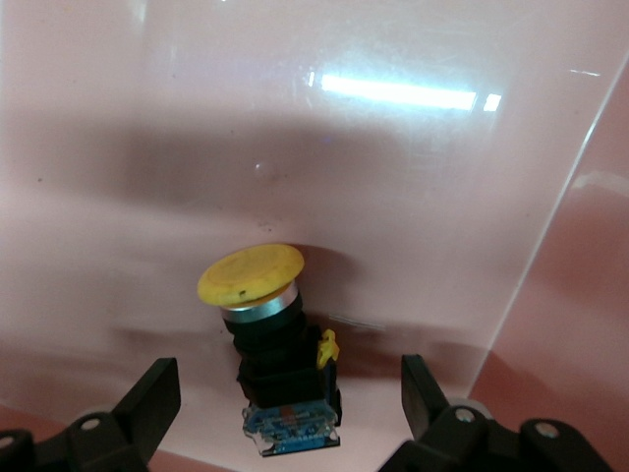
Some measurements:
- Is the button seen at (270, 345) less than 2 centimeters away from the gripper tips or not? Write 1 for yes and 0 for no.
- 0
